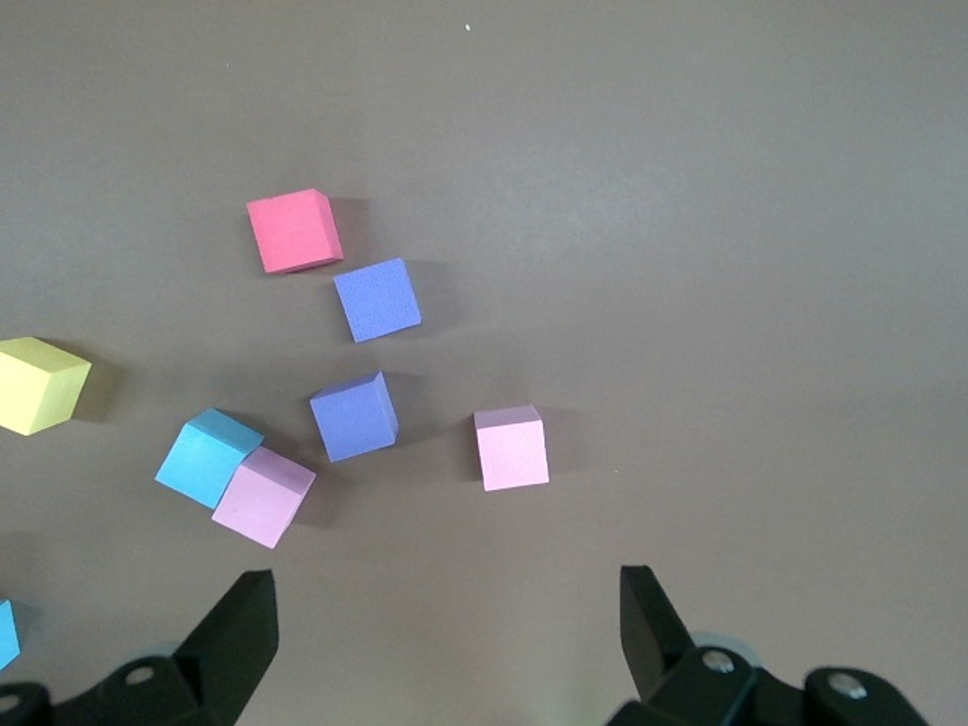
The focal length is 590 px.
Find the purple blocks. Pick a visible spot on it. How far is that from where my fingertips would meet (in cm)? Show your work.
Where the fingertips would meet: pixel (449, 578), depth ≈ 16.4 cm
Purple blocks: pixel (378, 300), depth ≈ 51.0 cm
Forward = object depth − fingertip depth = 51.0 − 16.4 = 34.6 cm
Right of the fingertips ≈ -8.4 cm
Down from the fingertips ≈ -11.6 cm
Distance = √(forward² + right² + down²) = √(34.6² + (-8.4)² + (-11.6)²) = 37.4 cm
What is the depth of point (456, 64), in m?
0.536
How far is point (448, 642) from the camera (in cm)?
62.9
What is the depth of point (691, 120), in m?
0.555
